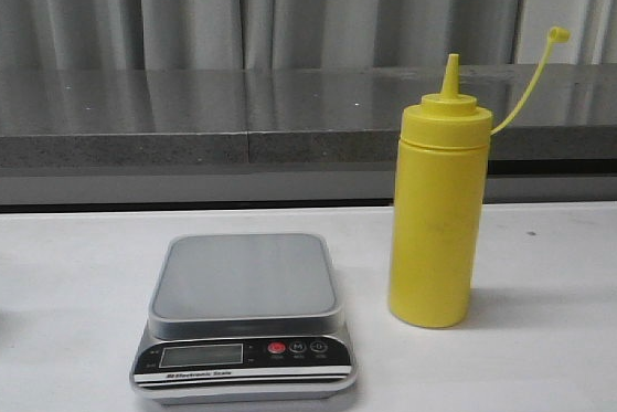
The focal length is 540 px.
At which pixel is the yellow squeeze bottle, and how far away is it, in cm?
(445, 140), 36.8 cm
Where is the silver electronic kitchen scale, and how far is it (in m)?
(244, 334), 0.378 m
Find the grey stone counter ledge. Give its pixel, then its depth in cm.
(570, 116), 123.0 cm
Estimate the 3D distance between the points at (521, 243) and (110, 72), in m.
1.07
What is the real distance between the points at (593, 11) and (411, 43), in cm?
38.1
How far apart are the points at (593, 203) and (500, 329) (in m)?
0.34
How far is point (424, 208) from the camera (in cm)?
38.9
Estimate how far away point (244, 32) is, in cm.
118.4
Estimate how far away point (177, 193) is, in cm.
67.0
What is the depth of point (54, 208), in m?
0.67
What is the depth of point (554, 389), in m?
0.35
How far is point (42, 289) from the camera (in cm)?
48.5
